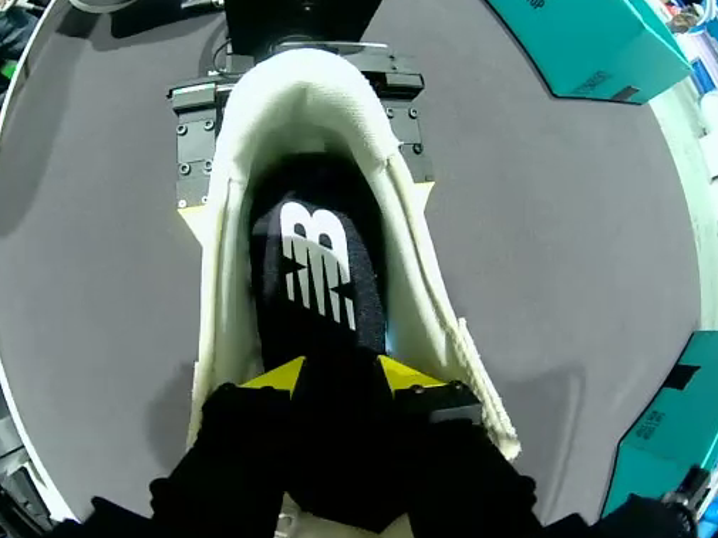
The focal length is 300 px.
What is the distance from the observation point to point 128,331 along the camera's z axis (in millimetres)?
153

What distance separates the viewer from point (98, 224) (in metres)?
0.153

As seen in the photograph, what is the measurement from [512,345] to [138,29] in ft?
1.440

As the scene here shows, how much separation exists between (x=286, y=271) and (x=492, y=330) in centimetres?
14.4

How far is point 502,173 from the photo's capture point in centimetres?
19.9

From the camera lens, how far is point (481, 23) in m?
0.215

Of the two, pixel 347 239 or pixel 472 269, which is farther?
pixel 472 269

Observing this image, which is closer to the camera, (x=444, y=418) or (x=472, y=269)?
(x=444, y=418)

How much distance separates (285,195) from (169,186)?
0.335ft

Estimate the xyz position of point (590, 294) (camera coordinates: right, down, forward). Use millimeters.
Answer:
(203, 26, 206)

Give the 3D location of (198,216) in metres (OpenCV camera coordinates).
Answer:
(-0.071, -0.023, 0.118)

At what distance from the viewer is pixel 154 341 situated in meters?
0.156

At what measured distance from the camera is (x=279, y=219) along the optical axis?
0.124 m

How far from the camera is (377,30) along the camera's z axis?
0.640 ft

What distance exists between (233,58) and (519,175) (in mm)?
210

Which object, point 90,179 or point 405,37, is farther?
point 405,37

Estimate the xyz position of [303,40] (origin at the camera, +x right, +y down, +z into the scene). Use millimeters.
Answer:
(-25, -110, 113)

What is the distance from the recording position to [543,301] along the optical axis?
0.645ft

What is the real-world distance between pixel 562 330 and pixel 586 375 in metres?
0.063

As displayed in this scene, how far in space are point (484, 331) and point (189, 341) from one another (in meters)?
0.188

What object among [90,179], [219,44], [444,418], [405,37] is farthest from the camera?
[405,37]

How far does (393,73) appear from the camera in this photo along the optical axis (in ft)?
0.421

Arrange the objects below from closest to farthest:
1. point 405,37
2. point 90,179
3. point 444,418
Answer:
point 444,418, point 90,179, point 405,37
